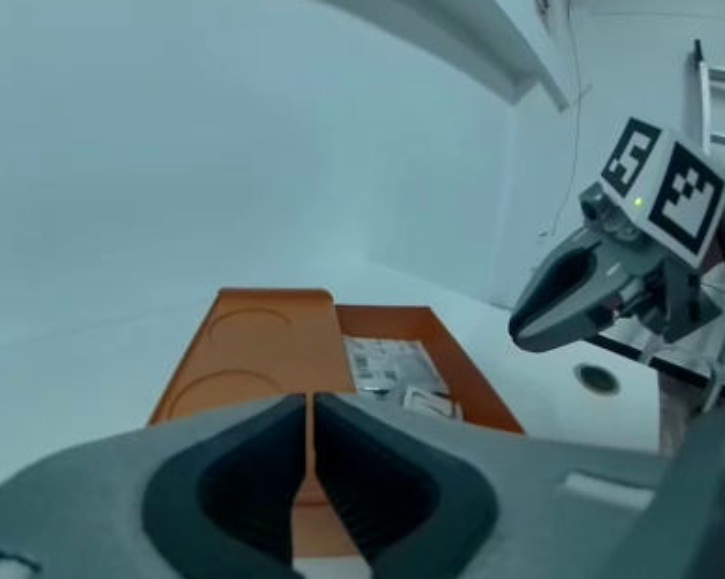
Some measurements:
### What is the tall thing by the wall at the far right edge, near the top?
Part of a ladder

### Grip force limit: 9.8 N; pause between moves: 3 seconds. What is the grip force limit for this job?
9.8 N

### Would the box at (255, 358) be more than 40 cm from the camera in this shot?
no

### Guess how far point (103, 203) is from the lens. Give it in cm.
26.6 cm

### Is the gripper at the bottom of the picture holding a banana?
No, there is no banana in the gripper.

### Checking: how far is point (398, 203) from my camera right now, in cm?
68.4 cm

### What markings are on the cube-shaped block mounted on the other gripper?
It has black and white square patterns, like printed tracking tags.

